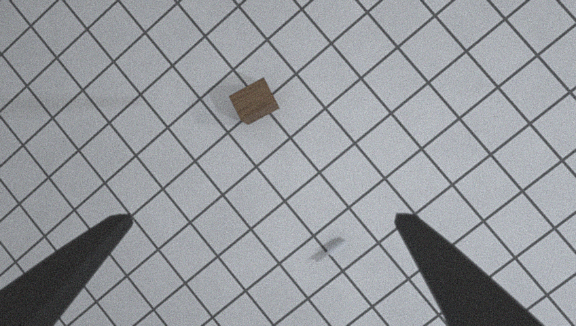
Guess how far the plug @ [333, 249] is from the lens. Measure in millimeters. Approximately 271 mm.
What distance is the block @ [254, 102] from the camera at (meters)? 0.250 m.
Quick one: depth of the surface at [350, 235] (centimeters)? It's roughly 27.9 cm from the lens.
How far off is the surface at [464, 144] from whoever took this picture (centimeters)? It's roughly 26.9 cm from the lens.
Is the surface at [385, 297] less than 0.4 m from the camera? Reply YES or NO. YES.
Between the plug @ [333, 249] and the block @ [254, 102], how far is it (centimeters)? Best guess: 18.0 cm.
